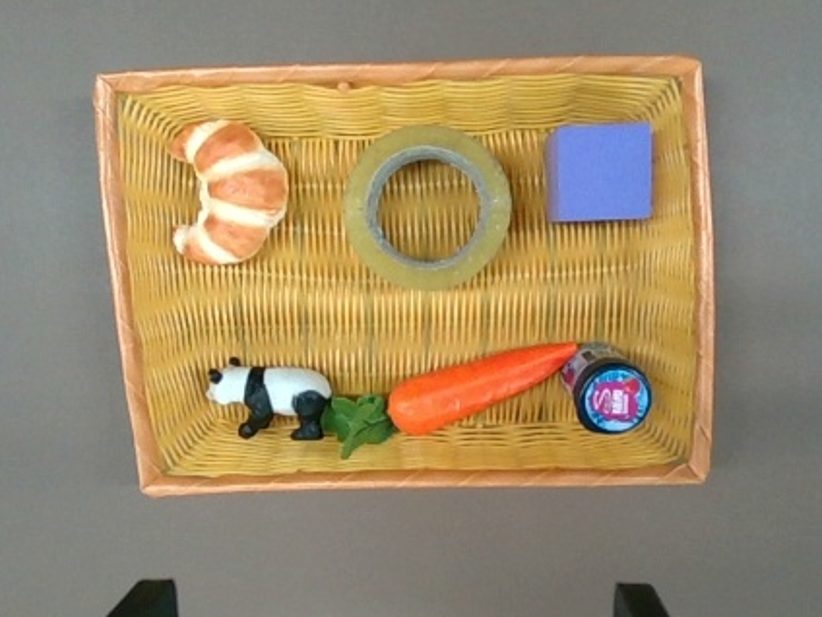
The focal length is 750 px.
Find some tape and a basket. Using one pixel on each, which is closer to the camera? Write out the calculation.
Tape: at (417, 142), depth ~ 49.5 cm
Basket: at (627, 286), depth ~ 55.4 cm
Comparison: 49.5 < 55.4
Answer: tape
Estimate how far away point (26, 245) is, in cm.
56.1
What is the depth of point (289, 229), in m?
0.55
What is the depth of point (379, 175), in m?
0.50
